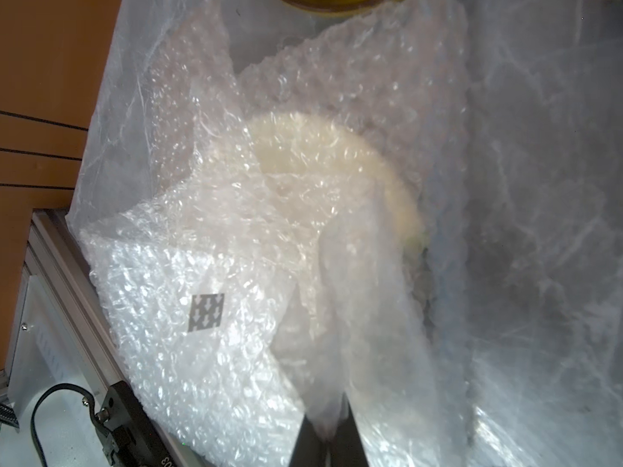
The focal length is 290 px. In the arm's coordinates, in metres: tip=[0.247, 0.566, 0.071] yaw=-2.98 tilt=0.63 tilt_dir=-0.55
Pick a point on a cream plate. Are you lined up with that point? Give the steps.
Cream plate: pixel (312, 143)
Spot straight below the gripper: (382, 348)
Offset right in the image ≈ -0.025 m
Offset up in the image ≈ 0.090 m
Image right, in the arm's axes = (cos(yaw), sin(yaw)) = (cos(-2.98), sin(-2.98)) = (-0.987, -0.161)
Image up, in the arm's axes = (-sin(yaw), cos(yaw)) = (0.161, -0.987)
Move = offset right * image right + offset up * image up = -0.025 * (-0.987, -0.161) + 0.090 * (0.161, -0.987) = (0.039, -0.085) m
New position = tip + move = (0.247, 0.566) + (0.039, -0.085) = (0.286, 0.481) m
Length of the move = sqrt(0.039^2 + (-0.085)^2) = 0.094 m
Lined up (within 0.02 m)? 0.094 >= 0.02, so no
